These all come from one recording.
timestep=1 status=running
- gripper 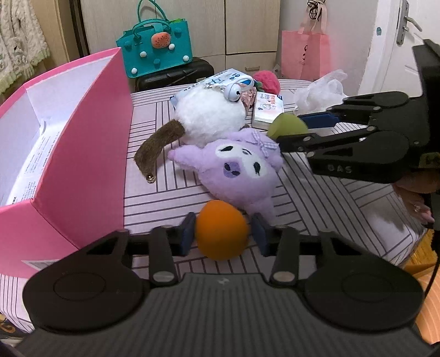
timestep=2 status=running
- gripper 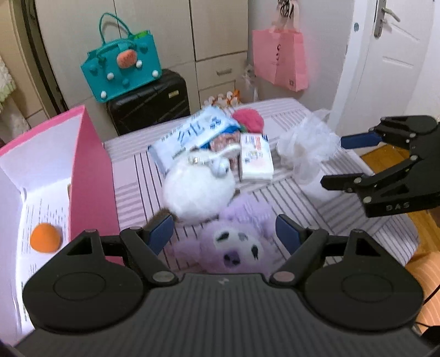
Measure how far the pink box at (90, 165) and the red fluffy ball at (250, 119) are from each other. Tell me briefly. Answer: That's roughly 218 millimeters.
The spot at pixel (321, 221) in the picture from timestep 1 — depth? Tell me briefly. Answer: Maybe 172 millimeters.
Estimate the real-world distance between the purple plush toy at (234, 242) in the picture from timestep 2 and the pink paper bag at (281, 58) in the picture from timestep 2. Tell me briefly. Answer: That's roughly 860 millimeters.
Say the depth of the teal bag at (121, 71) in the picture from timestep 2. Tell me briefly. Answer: Estimated at 648 millimeters.
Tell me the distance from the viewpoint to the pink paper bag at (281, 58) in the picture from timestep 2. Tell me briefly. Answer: Around 782 millimeters.
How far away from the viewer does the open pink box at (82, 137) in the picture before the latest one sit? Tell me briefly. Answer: About 114 millimeters.
